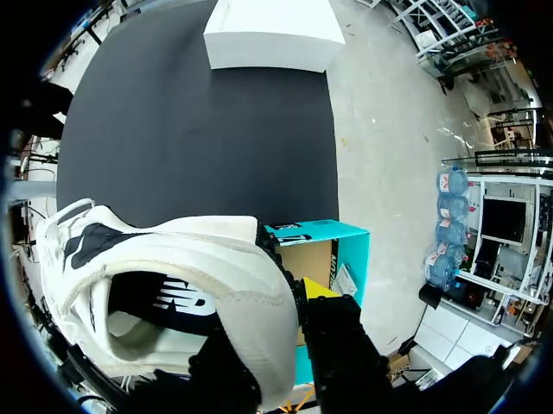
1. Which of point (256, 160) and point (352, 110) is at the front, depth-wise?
point (256, 160)
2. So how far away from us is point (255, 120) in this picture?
roughly 0.37 meters
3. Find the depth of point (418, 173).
roughly 1.49 meters
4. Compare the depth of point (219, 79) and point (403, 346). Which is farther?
point (403, 346)
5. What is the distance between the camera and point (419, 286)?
roughly 1.69 meters
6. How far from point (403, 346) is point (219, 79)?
roughly 3.48 meters
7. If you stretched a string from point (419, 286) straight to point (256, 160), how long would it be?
roughly 2.37 meters
